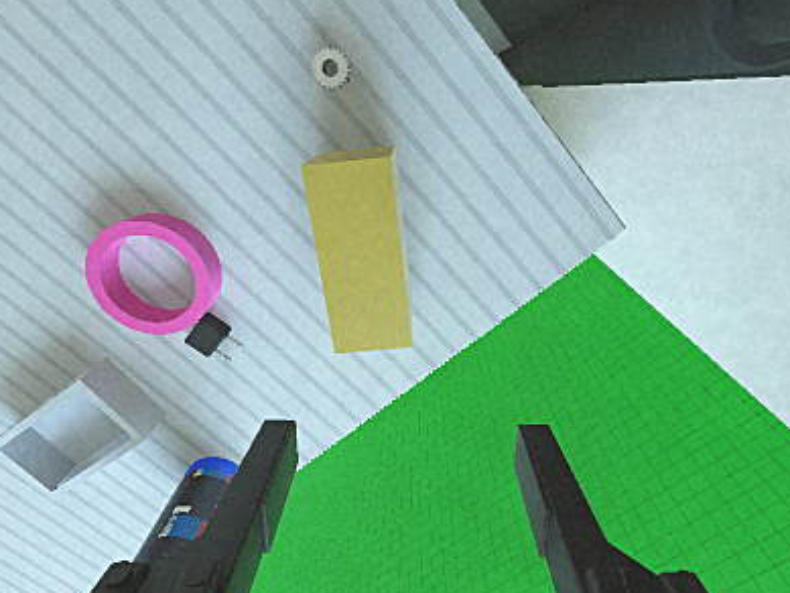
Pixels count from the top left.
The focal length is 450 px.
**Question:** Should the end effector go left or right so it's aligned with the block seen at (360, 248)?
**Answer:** Left, I think.

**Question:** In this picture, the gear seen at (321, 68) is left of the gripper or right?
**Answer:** I'd say left.

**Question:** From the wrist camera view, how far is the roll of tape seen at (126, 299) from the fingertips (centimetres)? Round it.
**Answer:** Something like 34 cm.

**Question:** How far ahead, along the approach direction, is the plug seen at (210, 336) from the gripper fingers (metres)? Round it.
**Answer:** 0.23 m ahead.

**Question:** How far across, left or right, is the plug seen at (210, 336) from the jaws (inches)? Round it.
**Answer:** It's 7 in to the left.

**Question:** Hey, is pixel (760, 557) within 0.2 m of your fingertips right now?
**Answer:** No.

